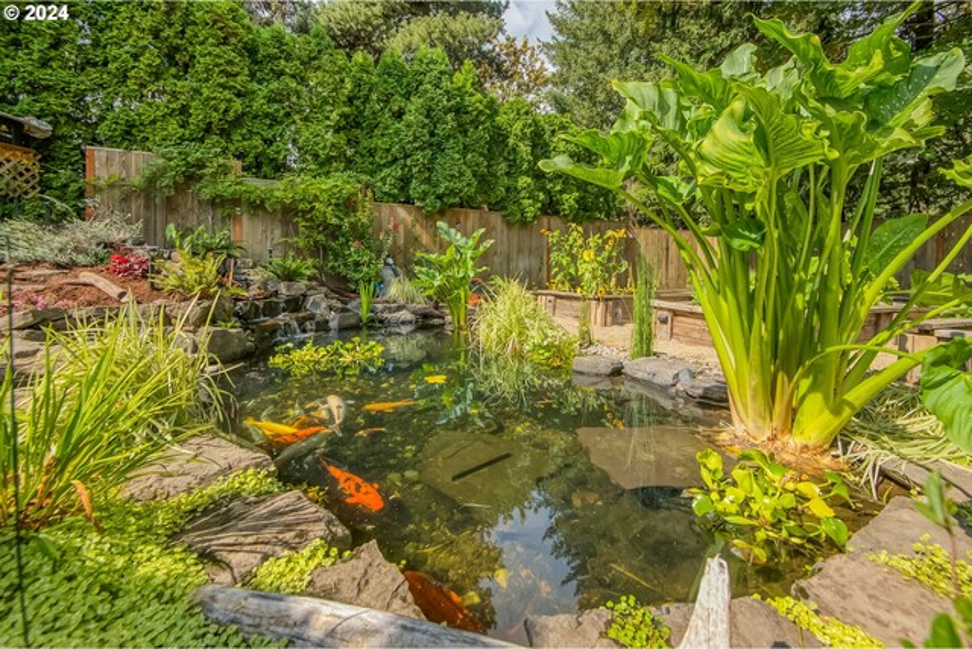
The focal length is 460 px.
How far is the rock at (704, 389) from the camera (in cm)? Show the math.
Edges: (680, 384), (728, 395)
Physical span ≈ 37.8 cm
Span in pixels = √((728 - 680)² + (395 - 384)²) = 49 px
Distance from the camera = focal length · physical span / span in pixels = 460 · 37.8 / 49 = 354.9 cm
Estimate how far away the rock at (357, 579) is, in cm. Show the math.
Edges: (304, 591), (424, 616)
Physical span ≈ 35.6 cm
Span in pixels = √((424 - 304)² + (616 - 591)²) = 123 px
Distance from the camera = focal length · physical span / span in pixels = 460 · 35.6 / 123 = 133.1 cm
